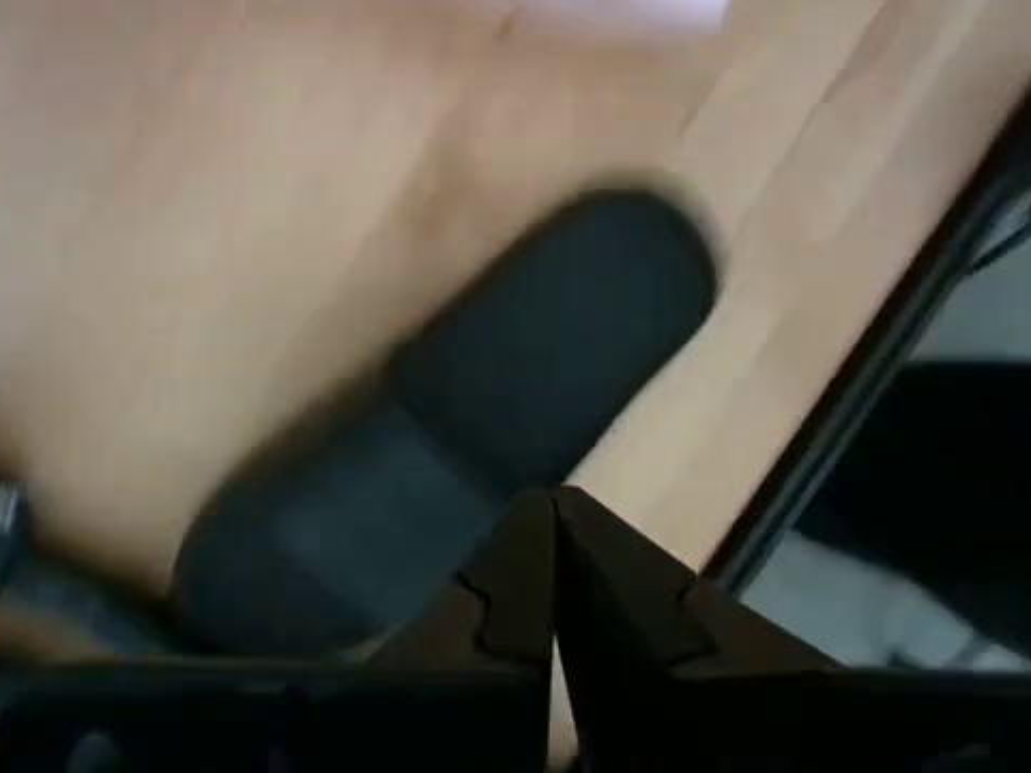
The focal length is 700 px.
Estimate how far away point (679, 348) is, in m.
0.305
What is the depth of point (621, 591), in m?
0.070
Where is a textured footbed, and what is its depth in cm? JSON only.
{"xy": [331, 540], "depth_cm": 25.7}
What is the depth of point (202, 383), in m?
0.293
